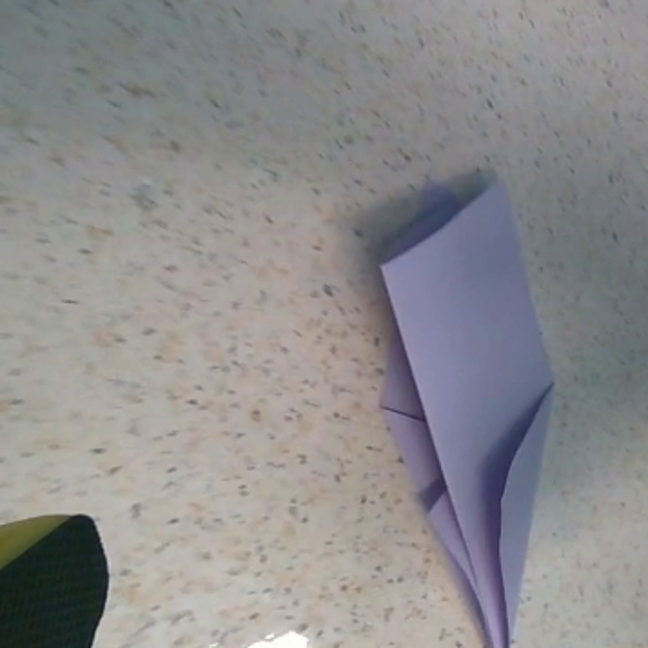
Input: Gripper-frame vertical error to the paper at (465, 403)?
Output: Down: 4.1 inches
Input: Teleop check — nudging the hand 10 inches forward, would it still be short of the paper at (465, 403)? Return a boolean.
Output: False
